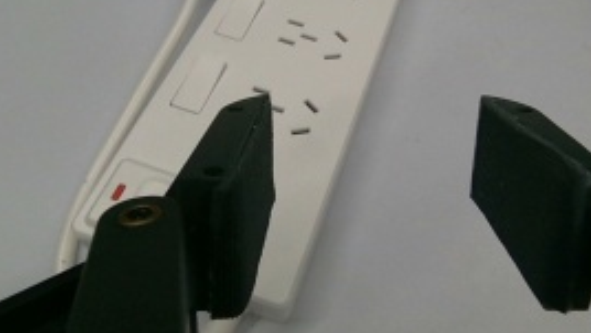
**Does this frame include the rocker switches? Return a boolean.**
True

